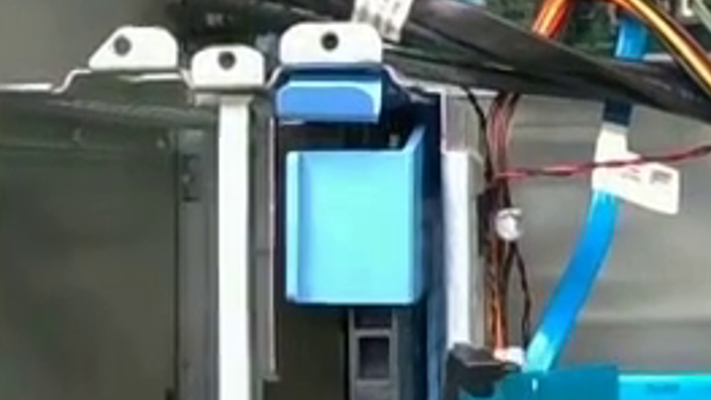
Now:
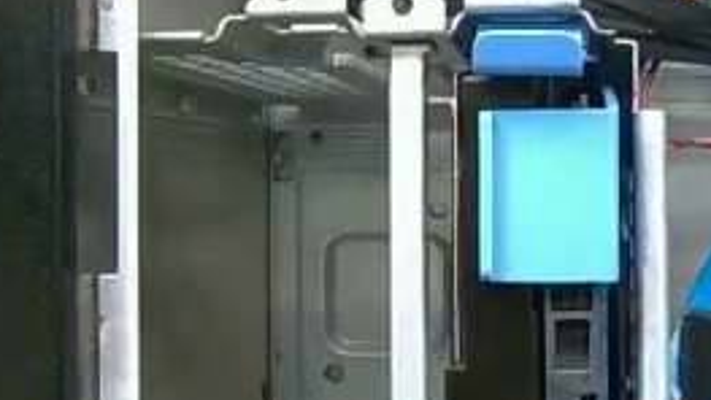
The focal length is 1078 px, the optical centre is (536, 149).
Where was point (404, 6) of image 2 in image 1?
[228, 62]
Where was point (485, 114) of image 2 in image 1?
[293, 155]
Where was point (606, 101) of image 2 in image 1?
[409, 142]
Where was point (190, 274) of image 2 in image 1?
[83, 290]
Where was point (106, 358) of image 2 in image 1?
out of view
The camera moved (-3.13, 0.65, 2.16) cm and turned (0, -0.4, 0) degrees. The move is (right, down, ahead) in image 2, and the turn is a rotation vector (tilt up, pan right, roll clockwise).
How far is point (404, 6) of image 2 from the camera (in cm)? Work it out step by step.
Match in image 1: (228, 62)
Lens distortion: small
Corrected for the turn = (228, 62) rotated by (0, 0.4, 0) degrees = (236, 62)
Parallax in x = 236 - 404 = -168 px
Pixels from centre = 236 - 536 = -300 px
Depth = (focal length * move right - pixels from centre * move ahead) / parallax = (1078 * (-3.13) - (-300) * 2.16) / (-168) = (-3374.14 - (-648)) / (-168) = -2726.14 / (-168) = 16.2 cm
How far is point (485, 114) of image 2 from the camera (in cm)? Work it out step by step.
Match in image 1: (293, 155)
Lens distortion: small
Corrected for the turn = (293, 155) rotated by (0, 0.4, 0) degrees = (301, 155)
Parallax in x = 301 - 485 = -184 px
Pixels from centre = 301 - 536 = -235 px
Depth = (focal length * move right - pixels from centre * move ahead) / parallax = (1078 * (-3.13) - (-235) * 2.16) / (-184) = (-3374.14 - (-507.6)) / (-184) = -2866.54 / (-184) = 15.6 cm
